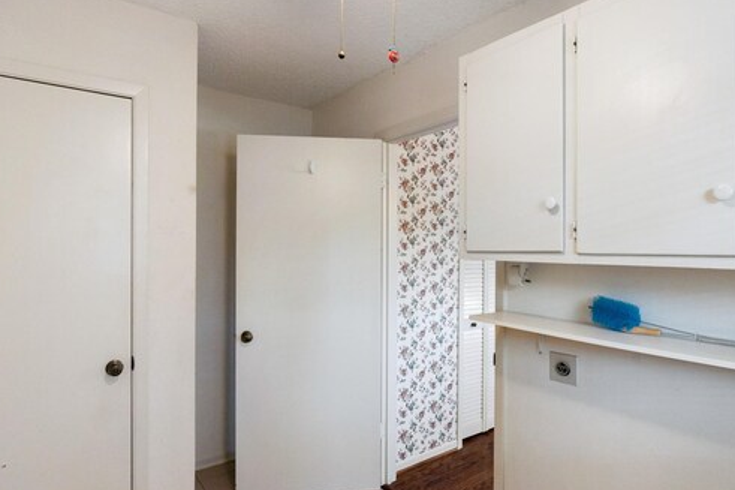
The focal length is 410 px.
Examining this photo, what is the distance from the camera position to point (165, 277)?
1.85m

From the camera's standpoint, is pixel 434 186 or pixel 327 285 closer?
pixel 327 285

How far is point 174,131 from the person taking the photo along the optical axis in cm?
190

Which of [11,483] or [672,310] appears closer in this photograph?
[672,310]

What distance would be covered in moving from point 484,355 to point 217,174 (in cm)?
236

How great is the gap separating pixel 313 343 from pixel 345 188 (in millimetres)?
929

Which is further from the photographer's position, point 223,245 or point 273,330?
point 223,245

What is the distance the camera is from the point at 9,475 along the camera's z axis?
1.53 m

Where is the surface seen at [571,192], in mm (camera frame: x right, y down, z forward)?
(610, -155, 1196)

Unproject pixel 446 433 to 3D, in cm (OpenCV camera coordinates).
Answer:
(57, 136, 283)

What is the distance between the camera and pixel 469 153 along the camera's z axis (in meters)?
1.47

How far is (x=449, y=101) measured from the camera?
6.63ft

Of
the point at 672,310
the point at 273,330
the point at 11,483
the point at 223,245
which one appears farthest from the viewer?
the point at 223,245

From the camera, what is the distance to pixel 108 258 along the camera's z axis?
1.72 meters

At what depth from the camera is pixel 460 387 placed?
9.49 feet

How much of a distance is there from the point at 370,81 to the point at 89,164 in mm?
1579

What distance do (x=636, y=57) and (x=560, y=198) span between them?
0.40m

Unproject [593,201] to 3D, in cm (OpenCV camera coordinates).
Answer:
(65, -12, 114)

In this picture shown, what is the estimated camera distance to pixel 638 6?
1066 millimetres

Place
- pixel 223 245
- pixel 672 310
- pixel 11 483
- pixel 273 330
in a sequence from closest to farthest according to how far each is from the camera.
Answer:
1. pixel 672 310
2. pixel 11 483
3. pixel 273 330
4. pixel 223 245

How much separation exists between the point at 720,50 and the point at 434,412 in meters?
2.48

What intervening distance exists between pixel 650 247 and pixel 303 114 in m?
2.64

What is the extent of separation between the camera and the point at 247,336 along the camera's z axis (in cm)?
230
